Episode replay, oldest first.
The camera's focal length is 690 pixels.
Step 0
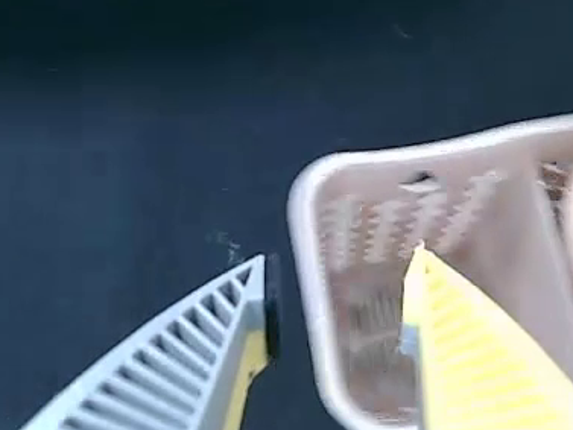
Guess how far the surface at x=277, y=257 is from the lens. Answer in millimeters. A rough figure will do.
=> Seen from the camera, the surface at x=277, y=257 lies at a depth of 357 mm.
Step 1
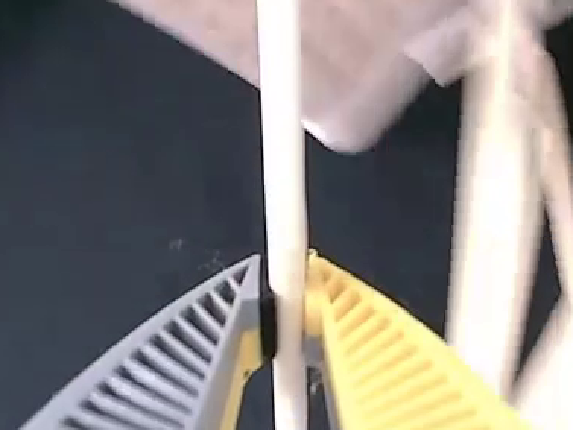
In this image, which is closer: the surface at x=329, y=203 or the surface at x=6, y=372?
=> Of the surface at x=6, y=372 and the surface at x=329, y=203, the one nearer the lens is the surface at x=329, y=203.
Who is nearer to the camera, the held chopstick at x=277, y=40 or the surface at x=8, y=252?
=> In this photo, of the held chopstick at x=277, y=40 and the surface at x=8, y=252, the one closer to the camera is the held chopstick at x=277, y=40.
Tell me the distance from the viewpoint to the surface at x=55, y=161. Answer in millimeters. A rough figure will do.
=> The camera is separated from the surface at x=55, y=161 by 383 mm.
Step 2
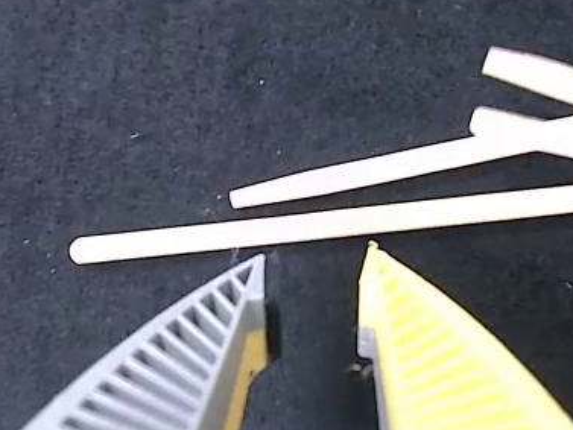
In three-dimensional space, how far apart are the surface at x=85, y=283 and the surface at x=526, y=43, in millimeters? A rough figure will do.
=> As the crow flies, the surface at x=85, y=283 to the surface at x=526, y=43 is 110 mm.
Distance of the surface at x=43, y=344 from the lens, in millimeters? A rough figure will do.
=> Seen from the camera, the surface at x=43, y=344 lies at a depth of 154 mm.
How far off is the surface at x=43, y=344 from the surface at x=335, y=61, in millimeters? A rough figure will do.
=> Measured point to point, the surface at x=335, y=61 and the surface at x=43, y=344 are 89 mm apart.
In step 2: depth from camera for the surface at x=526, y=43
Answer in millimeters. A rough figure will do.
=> As far as I can tell, the surface at x=526, y=43 is 149 mm from the camera.
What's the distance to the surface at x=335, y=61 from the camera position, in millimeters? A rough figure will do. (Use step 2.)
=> The distance from the camera to the surface at x=335, y=61 comes out to 155 mm.
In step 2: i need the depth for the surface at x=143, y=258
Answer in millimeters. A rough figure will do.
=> In camera coordinates, the surface at x=143, y=258 has a depth of 154 mm.
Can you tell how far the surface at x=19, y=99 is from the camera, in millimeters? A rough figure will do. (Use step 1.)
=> The distance from the camera to the surface at x=19, y=99 is 407 mm.
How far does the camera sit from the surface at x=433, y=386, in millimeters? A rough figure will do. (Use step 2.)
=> Looking through the camera, the surface at x=433, y=386 is about 93 mm away.
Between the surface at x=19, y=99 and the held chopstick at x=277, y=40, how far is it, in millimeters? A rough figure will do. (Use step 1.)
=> The direct distance between the held chopstick at x=277, y=40 and the surface at x=19, y=99 works out to 345 mm.
